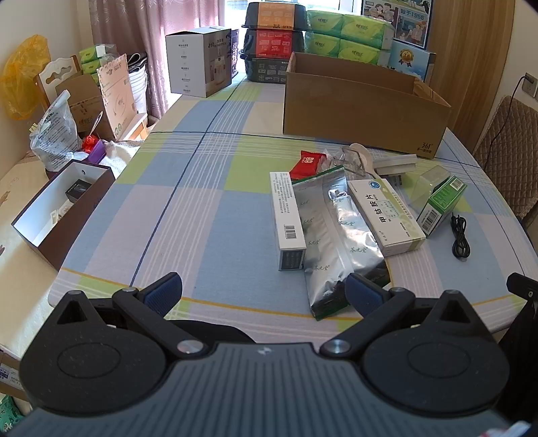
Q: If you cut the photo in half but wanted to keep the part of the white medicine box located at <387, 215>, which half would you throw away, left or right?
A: Left.
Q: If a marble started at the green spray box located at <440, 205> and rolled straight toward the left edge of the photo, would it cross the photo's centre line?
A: Yes.
